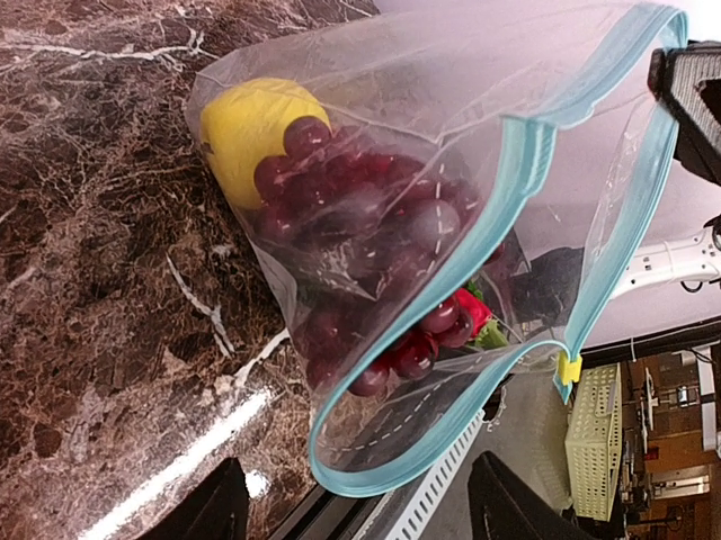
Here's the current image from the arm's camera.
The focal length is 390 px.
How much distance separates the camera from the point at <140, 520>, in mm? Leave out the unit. 153
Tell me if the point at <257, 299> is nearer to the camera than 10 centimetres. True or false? False.
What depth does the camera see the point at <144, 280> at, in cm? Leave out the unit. 19.7
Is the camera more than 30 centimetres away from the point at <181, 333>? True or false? False.
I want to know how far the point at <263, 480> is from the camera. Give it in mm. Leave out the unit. 212
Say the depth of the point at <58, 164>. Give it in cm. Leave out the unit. 17.0
